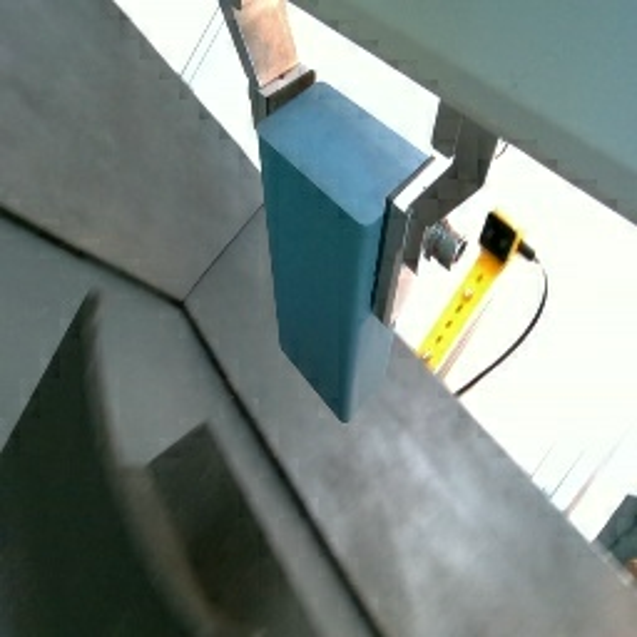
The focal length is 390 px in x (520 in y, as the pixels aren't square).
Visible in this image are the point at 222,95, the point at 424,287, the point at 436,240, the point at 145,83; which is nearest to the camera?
the point at 436,240

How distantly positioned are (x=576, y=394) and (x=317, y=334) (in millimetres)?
438

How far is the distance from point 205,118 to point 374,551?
1.406ft

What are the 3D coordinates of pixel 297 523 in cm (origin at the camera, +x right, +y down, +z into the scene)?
(-1.1, 12.7, 32.5)

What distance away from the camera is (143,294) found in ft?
1.348

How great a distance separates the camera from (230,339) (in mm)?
435

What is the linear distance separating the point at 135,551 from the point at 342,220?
96mm

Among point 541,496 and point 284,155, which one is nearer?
point 284,155

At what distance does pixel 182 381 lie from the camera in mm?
346

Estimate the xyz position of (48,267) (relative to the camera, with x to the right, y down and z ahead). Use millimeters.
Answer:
(-209, -32, 308)

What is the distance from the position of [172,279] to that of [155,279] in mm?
24

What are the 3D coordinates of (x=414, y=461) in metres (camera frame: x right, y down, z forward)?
(0.099, 0.101, 0.372)

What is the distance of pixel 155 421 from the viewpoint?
0.904 feet

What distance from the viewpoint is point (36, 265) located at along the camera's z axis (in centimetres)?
29.7

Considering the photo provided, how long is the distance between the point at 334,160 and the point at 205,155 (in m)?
0.423

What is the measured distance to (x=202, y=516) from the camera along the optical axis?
21.3cm

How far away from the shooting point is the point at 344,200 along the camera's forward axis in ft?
0.366

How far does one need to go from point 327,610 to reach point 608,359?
402mm

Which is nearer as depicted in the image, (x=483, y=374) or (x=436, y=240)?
(x=436, y=240)

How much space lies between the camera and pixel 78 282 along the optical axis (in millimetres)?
328

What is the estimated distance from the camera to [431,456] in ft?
1.238

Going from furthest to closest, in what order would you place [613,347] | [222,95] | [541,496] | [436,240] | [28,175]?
[222,95] → [613,347] → [541,496] → [28,175] → [436,240]

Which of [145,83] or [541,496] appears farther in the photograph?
[145,83]
